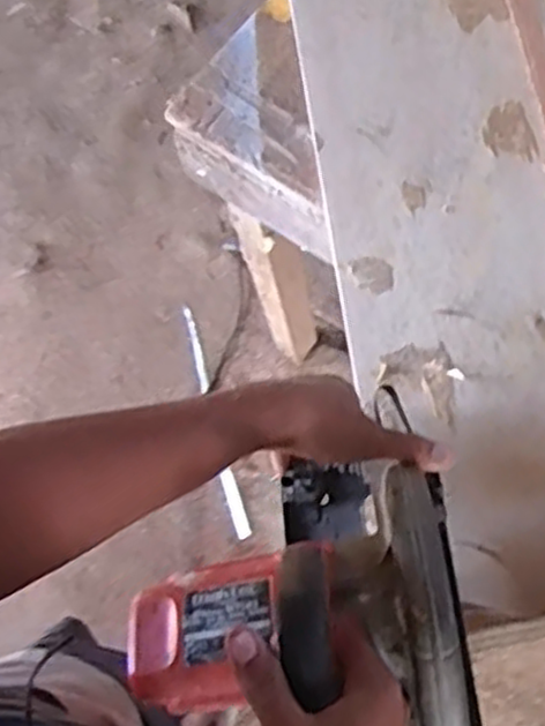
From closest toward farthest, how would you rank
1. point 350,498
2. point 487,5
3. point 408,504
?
1. point 408,504
2. point 350,498
3. point 487,5

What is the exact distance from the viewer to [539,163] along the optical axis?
2.649ft

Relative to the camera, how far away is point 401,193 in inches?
31.98

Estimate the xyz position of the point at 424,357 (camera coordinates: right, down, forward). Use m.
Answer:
(0.143, -0.006, 0.757)

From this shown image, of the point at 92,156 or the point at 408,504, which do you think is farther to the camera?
the point at 92,156

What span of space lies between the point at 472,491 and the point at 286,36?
1.753 feet

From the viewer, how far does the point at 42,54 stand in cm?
180.3

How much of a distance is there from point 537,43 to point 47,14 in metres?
1.35

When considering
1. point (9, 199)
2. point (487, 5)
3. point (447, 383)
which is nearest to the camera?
point (447, 383)

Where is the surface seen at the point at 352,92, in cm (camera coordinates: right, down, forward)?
(8.6, -29.0, 85.2)

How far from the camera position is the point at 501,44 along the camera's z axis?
33.54 inches

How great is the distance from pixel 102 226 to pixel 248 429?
123.4cm

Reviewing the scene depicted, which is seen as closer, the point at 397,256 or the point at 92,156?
the point at 397,256

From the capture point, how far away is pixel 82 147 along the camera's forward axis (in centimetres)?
175.7

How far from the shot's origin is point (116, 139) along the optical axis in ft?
5.75

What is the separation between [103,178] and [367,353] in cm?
111.2

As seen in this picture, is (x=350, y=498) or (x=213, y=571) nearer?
(x=213, y=571)

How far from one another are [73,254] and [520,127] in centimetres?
108.4

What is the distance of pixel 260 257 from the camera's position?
1161 mm

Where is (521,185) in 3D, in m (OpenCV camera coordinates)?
(0.255, -0.183, 0.805)

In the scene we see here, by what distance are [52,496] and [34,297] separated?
1.21 meters

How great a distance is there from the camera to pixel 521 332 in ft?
2.48

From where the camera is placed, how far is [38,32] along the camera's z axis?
5.940 feet
